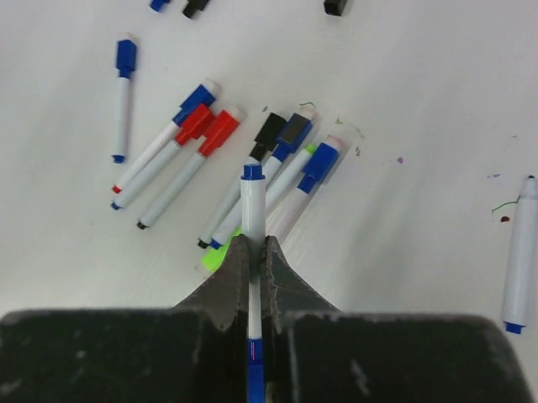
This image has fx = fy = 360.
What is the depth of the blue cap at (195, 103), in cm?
26.6
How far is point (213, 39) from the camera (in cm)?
28.6
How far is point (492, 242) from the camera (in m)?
0.202
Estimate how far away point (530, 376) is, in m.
0.186
